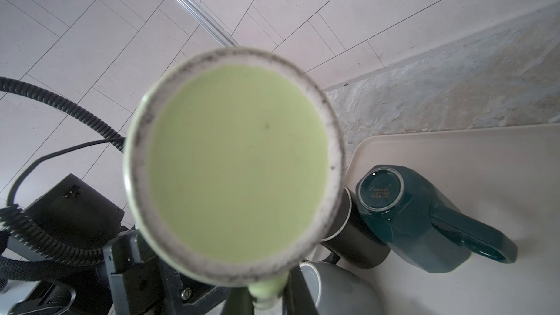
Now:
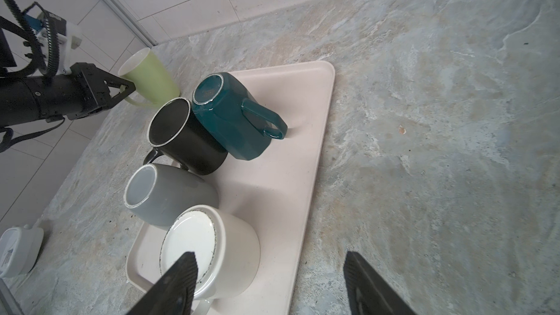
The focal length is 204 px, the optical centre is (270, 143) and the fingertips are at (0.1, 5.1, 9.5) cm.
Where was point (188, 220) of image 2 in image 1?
out of view
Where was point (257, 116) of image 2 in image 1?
[457, 230]
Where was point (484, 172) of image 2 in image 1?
out of view
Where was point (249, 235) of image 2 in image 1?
out of view
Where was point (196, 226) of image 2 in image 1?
out of view
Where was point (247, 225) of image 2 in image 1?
out of view
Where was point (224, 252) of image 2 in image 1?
out of view
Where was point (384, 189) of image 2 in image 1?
out of view
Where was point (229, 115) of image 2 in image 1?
[412, 226]
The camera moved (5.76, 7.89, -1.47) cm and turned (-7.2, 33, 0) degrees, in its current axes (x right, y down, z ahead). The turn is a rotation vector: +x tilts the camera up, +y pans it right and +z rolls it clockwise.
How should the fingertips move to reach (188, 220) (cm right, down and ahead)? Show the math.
In image 1: out of view, so can't triangulate
Depth ≈ 22.3 cm
Right of the camera ≈ -8.9 cm
Down from the camera ≈ 7.8 cm
Offset = (right, down, depth) - fingertips = (-8.9, 7.8, 22.3) - (0.1, 5.1, 9.5) = (-9.0, 2.7, 12.8) cm
Between the fingers? no
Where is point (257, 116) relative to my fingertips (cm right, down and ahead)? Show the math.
In image 1: (457, 230)
Lens distortion: small, but non-square pixels can throw off triangulation
Depth ≈ 27.3 cm
Right of the camera ≈ -1.7 cm
Down from the camera ≈ -3.4 cm
Offset = (right, down, depth) - fingertips = (-1.7, -3.4, 27.3) - (0.1, 5.1, 9.5) = (-1.8, -8.5, 17.8) cm
Between the fingers? no
